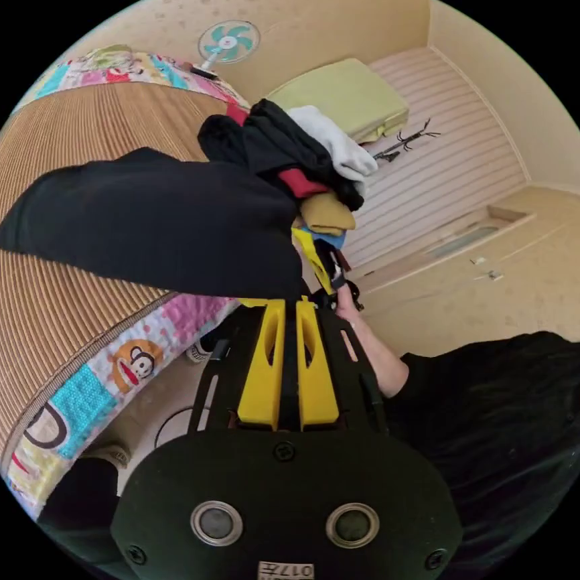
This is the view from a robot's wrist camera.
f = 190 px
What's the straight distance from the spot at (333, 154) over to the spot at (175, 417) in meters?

1.110

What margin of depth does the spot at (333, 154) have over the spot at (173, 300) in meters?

0.200

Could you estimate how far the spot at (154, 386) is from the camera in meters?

0.614

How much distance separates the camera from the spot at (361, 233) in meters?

2.519

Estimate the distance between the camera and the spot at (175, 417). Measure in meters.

0.615

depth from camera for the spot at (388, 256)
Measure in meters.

2.486

